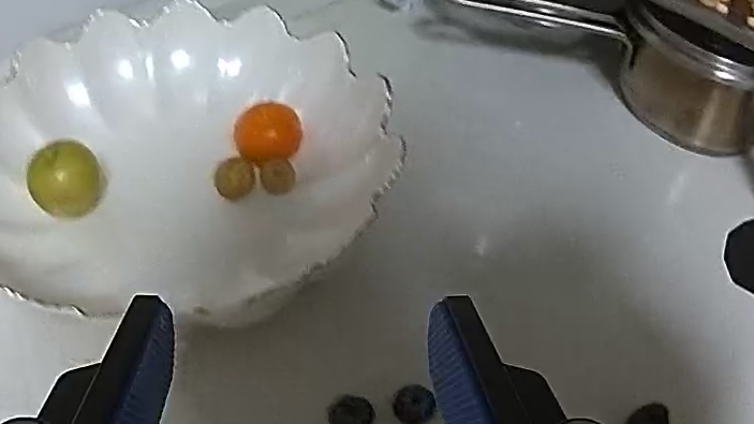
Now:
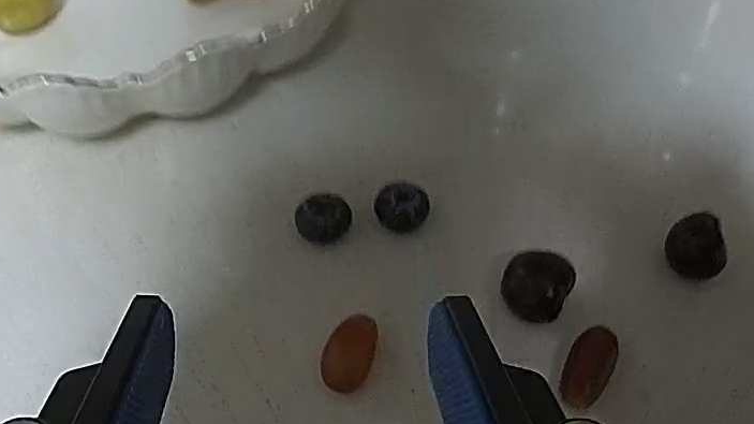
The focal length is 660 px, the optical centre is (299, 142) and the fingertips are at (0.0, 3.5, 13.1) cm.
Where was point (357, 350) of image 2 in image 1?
out of view
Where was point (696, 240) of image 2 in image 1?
out of view
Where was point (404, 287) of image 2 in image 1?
out of view
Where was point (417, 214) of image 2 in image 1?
[428, 413]
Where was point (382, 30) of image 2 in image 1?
[393, 226]
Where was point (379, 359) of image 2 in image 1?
out of view
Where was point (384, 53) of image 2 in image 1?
[396, 253]
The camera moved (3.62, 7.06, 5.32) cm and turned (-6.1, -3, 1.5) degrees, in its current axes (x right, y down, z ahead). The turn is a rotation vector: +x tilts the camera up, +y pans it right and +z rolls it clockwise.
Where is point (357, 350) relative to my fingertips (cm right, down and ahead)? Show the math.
Match in image 1: out of view, so can't triangulate
Estimated depth ≈ 21.9 cm
Right of the camera ≈ 2.0 cm
Down from the camera ≈ 7.1 cm
Offset = (right, down, depth) - fingertips = (2.0, 7.1, 21.9) - (0.0, 3.5, 13.1) = (2.0, 3.6, 8.8) cm
Between the fingers? no
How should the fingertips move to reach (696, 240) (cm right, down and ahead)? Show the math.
Match in image 1: out of view, so can't triangulate
Estimated depth ≈ 22.9 cm
Right of the camera ≈ 16.0 cm
Down from the camera ≈ 4.0 cm
Offset = (right, down, depth) - fingertips = (16.0, 4.0, 22.9) - (0.0, 3.5, 13.1) = (16.0, 0.5, 9.8) cm
Between the fingers? no
